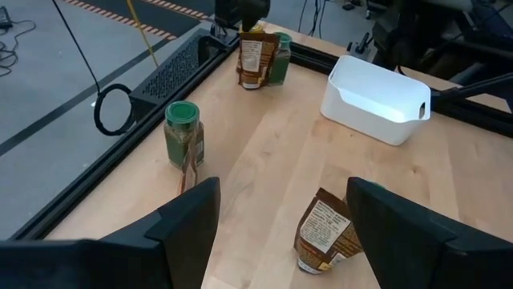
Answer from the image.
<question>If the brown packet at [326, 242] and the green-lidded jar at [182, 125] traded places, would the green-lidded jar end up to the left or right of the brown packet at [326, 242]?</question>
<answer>right</answer>
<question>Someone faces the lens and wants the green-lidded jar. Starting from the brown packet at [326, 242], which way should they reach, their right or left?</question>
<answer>right</answer>
